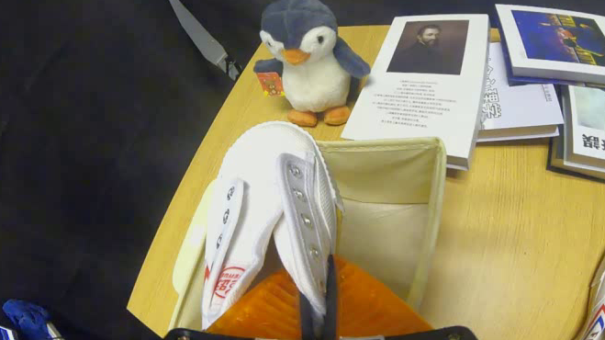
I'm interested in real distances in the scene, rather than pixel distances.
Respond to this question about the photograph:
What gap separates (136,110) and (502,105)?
886mm

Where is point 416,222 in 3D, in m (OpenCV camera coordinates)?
(0.136, 0.076, 0.343)

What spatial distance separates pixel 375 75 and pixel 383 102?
62mm

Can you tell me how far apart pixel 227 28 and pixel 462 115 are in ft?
2.65

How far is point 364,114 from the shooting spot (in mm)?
388

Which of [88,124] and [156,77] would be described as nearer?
[88,124]

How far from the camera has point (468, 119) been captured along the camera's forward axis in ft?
0.98

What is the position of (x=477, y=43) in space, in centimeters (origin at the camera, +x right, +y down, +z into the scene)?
(24.5, -19.7, 33.4)

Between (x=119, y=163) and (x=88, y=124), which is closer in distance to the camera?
(x=88, y=124)

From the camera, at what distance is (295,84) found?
16.89 inches

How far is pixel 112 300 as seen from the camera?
76.9 cm

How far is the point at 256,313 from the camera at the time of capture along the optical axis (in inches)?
3.77

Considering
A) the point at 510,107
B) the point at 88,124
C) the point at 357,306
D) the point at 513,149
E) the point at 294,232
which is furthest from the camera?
the point at 88,124

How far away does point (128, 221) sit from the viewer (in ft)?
2.71

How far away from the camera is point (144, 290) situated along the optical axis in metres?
0.50

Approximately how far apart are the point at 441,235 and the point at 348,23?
1.968ft

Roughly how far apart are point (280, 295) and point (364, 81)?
385 mm

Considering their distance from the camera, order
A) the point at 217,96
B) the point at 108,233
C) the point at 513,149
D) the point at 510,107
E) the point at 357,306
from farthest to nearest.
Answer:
1. the point at 217,96
2. the point at 108,233
3. the point at 513,149
4. the point at 510,107
5. the point at 357,306

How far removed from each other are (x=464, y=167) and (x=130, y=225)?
3.016 ft

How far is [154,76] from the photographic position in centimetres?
79.4

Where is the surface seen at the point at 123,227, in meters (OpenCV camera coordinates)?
(-0.558, 0.219, 0.812)

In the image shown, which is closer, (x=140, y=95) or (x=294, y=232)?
(x=294, y=232)

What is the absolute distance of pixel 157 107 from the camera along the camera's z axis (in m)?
0.83
